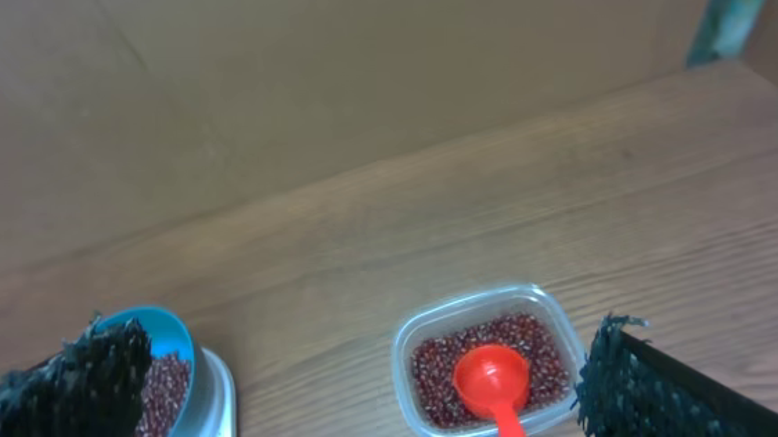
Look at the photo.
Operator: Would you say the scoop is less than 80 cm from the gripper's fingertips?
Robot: yes
